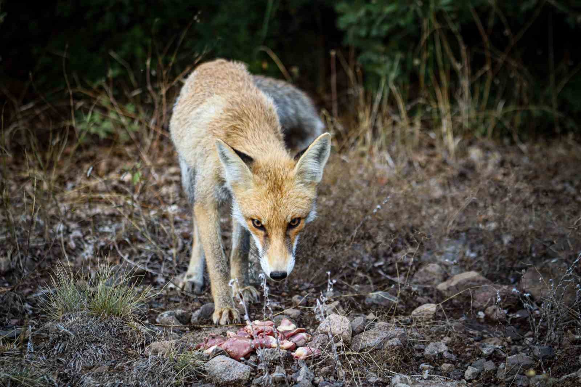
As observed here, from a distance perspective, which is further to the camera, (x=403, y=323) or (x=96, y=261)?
(x=96, y=261)

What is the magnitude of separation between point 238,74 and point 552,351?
3348 millimetres

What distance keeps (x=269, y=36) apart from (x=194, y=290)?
4917 mm

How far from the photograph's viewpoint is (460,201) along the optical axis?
18.2 ft

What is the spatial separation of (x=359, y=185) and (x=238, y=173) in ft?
7.10

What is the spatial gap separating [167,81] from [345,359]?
381 cm

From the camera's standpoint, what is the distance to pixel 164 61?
24.7ft

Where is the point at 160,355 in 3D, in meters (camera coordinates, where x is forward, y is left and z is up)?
(3.08, 0.75, -0.94)

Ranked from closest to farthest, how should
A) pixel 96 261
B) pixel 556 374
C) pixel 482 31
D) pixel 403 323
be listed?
1. pixel 556 374
2. pixel 403 323
3. pixel 96 261
4. pixel 482 31

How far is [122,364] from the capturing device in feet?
10.2

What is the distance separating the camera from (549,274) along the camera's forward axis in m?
4.19

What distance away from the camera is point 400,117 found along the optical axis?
773 centimetres

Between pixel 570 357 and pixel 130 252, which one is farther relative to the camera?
pixel 130 252

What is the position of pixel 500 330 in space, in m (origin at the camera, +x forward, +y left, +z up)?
(3.70, -1.46, -0.95)

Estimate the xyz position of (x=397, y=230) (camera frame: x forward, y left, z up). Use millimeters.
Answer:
(4887, -982, -342)

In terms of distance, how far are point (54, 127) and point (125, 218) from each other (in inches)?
67.5

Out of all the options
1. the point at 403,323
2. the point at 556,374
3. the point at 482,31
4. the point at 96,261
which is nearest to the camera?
the point at 556,374

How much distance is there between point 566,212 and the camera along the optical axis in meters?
4.63

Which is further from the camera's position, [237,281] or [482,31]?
[482,31]

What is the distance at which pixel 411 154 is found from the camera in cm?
673

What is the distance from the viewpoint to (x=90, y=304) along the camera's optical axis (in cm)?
337

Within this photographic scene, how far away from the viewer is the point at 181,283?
14.8 feet

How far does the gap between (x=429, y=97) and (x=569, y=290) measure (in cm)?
413
